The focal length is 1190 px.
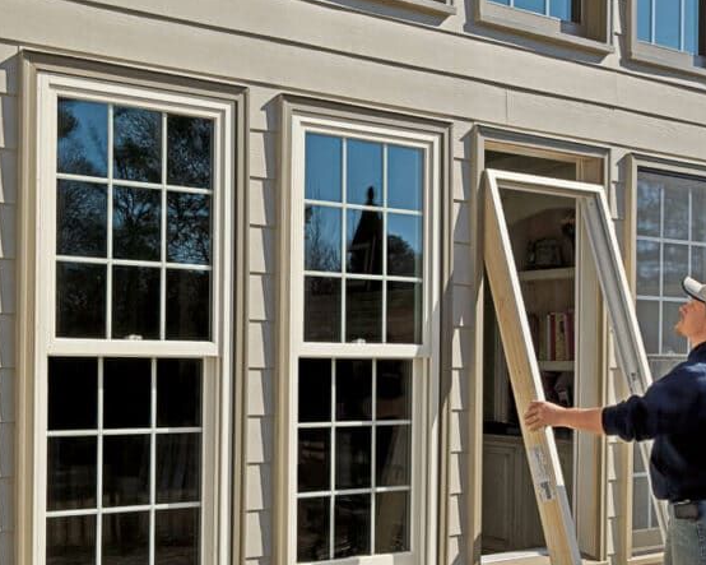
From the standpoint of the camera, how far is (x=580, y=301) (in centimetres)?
594

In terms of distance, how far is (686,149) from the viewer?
20.6ft

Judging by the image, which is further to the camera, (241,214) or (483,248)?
(483,248)

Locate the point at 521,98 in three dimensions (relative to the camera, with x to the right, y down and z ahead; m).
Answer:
(0.76, -0.83, 5.49)

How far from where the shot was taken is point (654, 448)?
15.9 feet

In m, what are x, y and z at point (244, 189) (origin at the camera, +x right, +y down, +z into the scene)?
(-0.41, -0.35, 4.44)

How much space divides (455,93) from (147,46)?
5.10 ft

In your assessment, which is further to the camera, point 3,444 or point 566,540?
point 566,540

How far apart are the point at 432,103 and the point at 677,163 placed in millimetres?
1723

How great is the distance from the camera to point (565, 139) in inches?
224

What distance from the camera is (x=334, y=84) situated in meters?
4.76

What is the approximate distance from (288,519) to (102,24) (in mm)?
1975

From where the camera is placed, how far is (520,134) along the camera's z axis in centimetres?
548

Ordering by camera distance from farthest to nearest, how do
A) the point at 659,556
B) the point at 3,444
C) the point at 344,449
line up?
the point at 659,556 > the point at 344,449 > the point at 3,444

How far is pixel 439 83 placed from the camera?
16.9ft

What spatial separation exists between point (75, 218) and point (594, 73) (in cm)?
287

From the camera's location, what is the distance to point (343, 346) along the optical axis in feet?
15.9

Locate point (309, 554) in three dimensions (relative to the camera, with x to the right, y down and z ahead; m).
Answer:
(-0.18, 1.08, 4.77)

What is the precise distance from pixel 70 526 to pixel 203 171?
1.36m

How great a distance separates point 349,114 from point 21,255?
61.2 inches

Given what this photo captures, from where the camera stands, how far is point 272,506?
456 cm

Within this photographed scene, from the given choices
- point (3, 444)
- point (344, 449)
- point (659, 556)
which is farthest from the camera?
point (659, 556)

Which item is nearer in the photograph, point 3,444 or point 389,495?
point 3,444
